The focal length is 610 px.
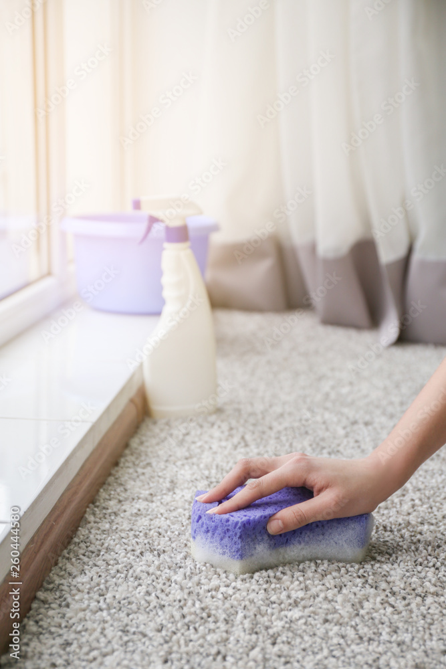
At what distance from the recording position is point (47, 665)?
49cm

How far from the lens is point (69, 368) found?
3.29 feet

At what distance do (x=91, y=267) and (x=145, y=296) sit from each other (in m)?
0.13

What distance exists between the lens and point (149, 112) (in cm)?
178

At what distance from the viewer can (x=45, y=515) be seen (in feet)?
2.00

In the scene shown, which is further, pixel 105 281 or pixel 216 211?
pixel 216 211

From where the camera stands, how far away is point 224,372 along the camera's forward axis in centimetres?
121

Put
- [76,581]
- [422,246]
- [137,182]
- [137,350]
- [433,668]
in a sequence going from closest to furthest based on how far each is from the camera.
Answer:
[433,668] → [76,581] → [137,350] → [422,246] → [137,182]

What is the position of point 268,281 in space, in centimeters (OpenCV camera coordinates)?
(12, -14, 164)

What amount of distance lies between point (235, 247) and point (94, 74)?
0.58m

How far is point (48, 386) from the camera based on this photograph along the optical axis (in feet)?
3.00

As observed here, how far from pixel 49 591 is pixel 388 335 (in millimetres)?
1037

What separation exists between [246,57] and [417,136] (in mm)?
468

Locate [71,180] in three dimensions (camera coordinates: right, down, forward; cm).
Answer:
(-38, -38, 152)

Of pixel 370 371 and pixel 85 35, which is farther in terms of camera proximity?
pixel 85 35

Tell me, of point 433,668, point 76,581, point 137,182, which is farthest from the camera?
point 137,182

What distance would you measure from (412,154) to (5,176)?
0.87 meters

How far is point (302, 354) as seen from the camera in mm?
1336

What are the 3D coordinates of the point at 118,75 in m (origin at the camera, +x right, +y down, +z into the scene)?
(-0.29, -0.72, 1.69)

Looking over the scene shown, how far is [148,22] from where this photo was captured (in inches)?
68.1

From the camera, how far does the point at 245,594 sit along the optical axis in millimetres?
579

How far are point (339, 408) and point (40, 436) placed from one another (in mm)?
524

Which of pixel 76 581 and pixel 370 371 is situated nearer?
pixel 76 581
